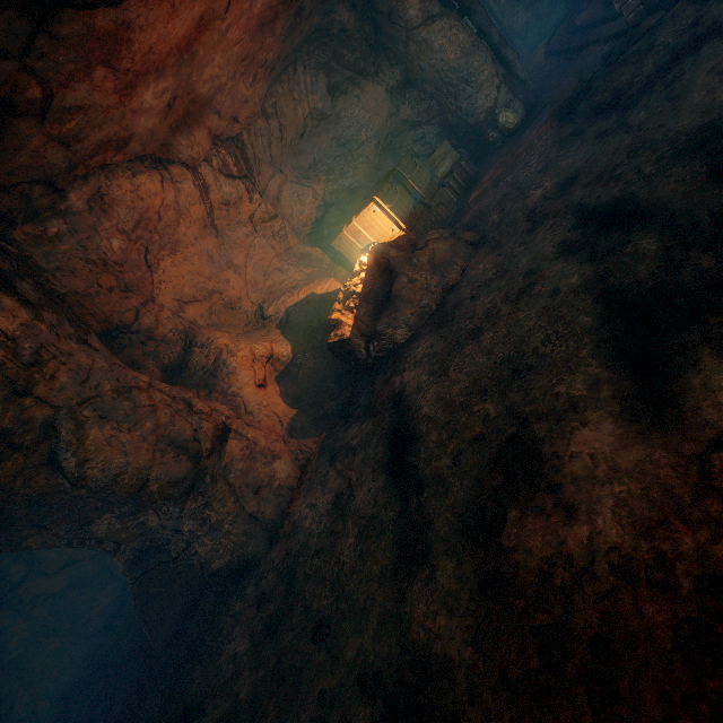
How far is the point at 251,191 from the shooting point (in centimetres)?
851

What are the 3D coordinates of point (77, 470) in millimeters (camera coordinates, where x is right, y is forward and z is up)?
(-3629, 4617, -1392)

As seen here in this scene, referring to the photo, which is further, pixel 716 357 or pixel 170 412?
pixel 170 412

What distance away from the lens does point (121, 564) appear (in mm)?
6422

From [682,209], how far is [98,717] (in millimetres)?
10802

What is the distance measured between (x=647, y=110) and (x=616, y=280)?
128 inches

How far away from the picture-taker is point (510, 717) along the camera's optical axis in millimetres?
1942

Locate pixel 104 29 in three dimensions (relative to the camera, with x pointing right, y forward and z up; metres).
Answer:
(-2.55, 3.58, 3.29)

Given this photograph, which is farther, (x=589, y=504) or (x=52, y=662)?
(x=52, y=662)

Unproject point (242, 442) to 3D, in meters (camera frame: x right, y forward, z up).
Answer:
(-1.85, 5.62, -1.26)

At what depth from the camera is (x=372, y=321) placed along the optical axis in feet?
22.0

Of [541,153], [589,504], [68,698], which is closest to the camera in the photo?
[589,504]

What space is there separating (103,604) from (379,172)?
561 inches

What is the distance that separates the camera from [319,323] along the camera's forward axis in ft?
28.6

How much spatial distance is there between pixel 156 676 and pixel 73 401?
4312 millimetres

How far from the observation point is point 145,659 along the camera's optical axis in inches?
236

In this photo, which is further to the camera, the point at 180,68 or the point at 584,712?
the point at 180,68

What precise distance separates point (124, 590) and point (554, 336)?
12619 mm

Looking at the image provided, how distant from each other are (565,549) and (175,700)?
491cm

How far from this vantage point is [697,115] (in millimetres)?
3977

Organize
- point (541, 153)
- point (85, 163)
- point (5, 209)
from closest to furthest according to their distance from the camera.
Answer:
1. point (5, 209)
2. point (85, 163)
3. point (541, 153)

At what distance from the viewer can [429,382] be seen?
15.3 ft

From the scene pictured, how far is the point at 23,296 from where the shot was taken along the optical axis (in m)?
4.15
